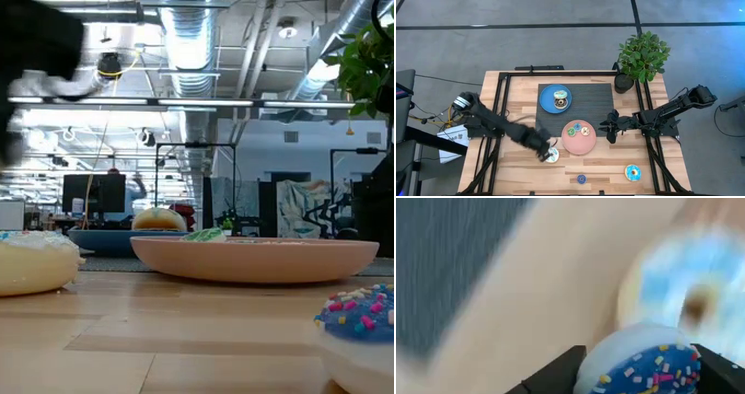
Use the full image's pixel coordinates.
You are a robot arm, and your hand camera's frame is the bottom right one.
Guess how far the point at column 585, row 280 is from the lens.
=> 15.7 cm
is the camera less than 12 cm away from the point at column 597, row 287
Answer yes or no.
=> no
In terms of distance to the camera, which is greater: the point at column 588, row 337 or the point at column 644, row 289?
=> the point at column 588, row 337
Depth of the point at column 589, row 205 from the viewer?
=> 15.3 cm
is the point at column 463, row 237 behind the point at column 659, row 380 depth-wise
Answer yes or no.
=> yes
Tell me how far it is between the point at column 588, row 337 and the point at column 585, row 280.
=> 2.9 cm
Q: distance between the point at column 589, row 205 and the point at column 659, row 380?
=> 10.1 cm
